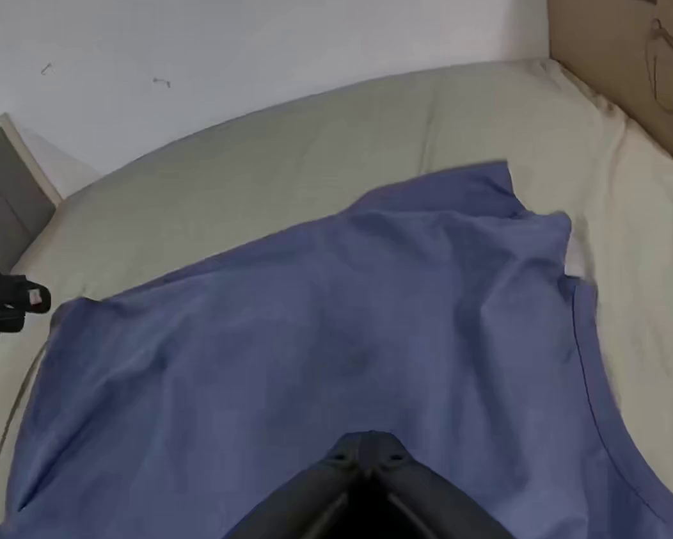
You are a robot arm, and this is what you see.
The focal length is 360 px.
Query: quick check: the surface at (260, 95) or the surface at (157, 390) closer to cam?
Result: surface at (157, 390)
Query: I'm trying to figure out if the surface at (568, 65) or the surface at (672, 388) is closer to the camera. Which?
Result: surface at (672, 388)
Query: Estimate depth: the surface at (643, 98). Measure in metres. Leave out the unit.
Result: 0.365
